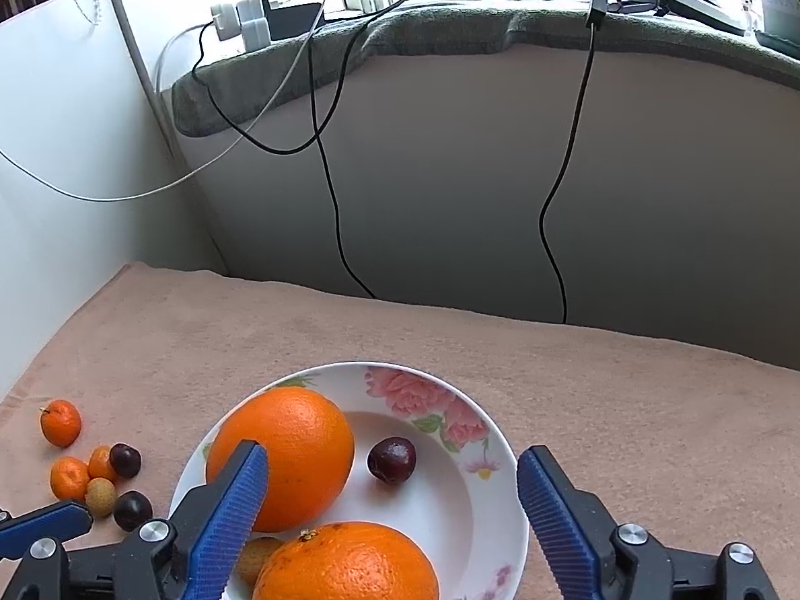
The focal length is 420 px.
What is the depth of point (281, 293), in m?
0.34
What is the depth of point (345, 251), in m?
0.47
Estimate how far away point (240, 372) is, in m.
0.29
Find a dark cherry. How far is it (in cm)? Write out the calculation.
Pixel: (392, 460)
Edge pixels: (381, 481), (403, 438)
Size in the image = √((403 - 381)² + (481 - 438)²) = 48 px
Actual size ≈ 2.4 cm
Distance from the camera = focal length × actual size / size in the image = 420 × 2.4 / 48 = 21.0 cm
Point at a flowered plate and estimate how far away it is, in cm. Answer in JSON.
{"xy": [475, 522], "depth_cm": 16.8}
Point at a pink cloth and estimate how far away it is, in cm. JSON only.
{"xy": [657, 442], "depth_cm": 18.7}
